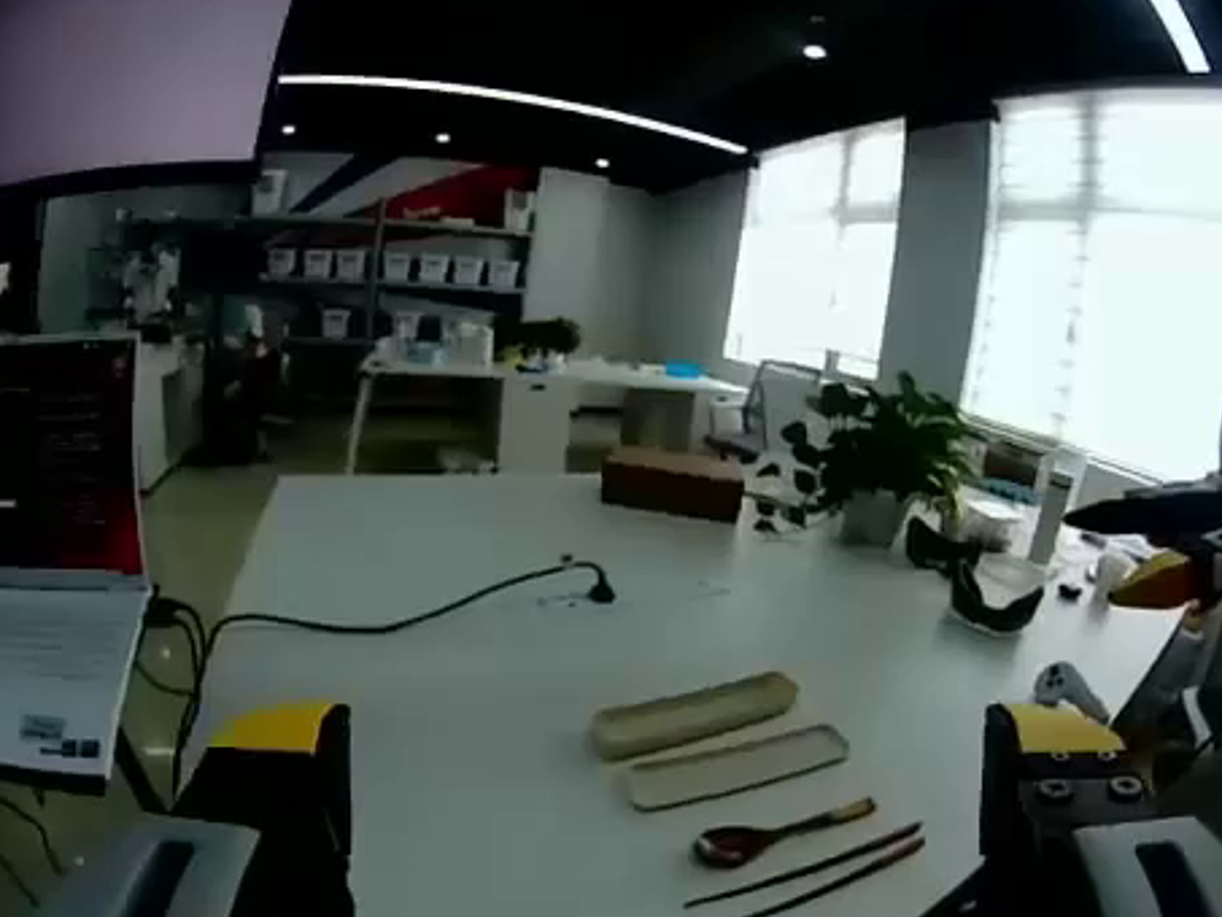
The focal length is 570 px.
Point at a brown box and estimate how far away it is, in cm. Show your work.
Location: (640, 478)
Edges: (602, 472), (743, 493)
Apparent size = √((743 − 602)² + (493 − 472)²) = 143 px
Actual size ≈ 30.2 cm
Depth = focal length × actual size / apparent size = 570 × 30.2 / 143 = 120.4 cm
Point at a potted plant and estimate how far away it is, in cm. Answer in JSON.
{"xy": [891, 457], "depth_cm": 113.5}
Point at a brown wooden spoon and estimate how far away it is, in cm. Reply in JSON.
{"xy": [724, 848], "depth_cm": 37.6}
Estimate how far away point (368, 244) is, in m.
5.016
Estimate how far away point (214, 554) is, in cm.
193.6
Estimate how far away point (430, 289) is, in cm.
521.1
